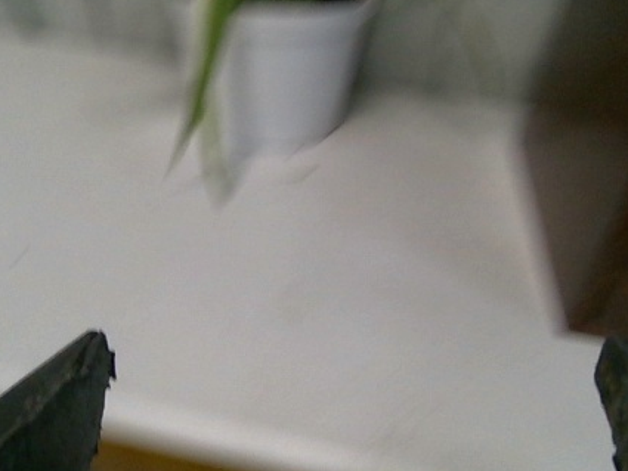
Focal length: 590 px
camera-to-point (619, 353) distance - 0.095 metres
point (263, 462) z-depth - 0.302 metres
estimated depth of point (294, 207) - 0.463 metres
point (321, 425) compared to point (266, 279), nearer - Point (321, 425)
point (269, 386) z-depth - 0.328 metres
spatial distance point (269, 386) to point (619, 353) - 0.253 metres
